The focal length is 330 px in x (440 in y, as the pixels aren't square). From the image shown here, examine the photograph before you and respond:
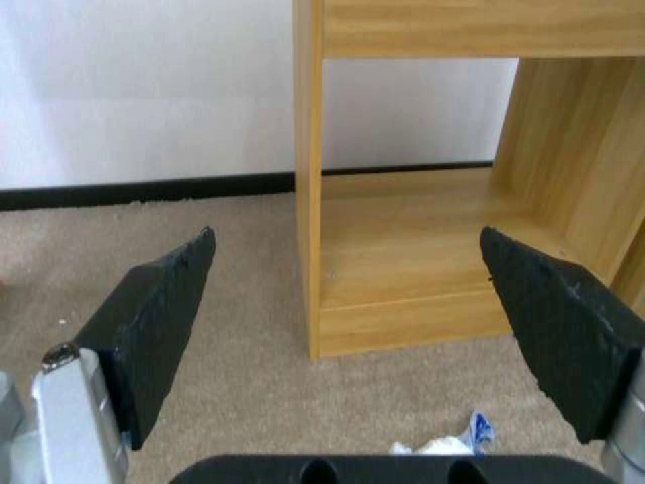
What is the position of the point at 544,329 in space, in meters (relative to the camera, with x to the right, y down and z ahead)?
(0.063, 0.019, 0.091)

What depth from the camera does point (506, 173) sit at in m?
0.843

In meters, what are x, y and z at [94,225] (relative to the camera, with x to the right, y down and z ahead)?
(-0.608, -0.032, 0.849)

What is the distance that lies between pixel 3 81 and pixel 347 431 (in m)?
0.983

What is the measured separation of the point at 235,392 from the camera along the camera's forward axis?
0.541 m

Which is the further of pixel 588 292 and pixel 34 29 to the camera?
pixel 34 29

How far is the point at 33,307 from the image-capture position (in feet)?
2.150

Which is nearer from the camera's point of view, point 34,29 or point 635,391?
point 635,391

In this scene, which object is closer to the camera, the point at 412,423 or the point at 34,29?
the point at 412,423

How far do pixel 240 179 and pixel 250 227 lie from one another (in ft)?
0.468

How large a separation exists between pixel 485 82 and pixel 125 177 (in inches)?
41.09

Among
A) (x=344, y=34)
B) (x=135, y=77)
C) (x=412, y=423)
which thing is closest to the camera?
(x=344, y=34)

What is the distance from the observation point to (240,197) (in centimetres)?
95.7

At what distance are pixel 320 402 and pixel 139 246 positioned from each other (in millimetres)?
554

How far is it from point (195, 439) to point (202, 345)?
145mm

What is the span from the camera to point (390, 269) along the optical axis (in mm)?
609

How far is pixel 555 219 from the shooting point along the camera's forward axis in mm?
693

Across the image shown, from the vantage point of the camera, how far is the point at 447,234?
690 millimetres

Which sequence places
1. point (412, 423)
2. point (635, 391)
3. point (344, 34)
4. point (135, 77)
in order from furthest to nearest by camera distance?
1. point (135, 77)
2. point (412, 423)
3. point (344, 34)
4. point (635, 391)

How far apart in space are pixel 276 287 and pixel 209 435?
27.4cm

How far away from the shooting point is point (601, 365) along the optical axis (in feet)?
0.242

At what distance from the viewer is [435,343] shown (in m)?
0.611

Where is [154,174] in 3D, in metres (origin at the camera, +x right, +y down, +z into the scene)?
(-0.475, -0.142, 0.904)
